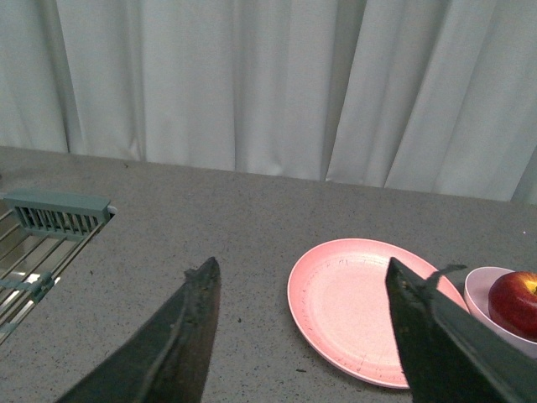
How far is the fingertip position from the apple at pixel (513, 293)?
Roughly 41.8 cm.
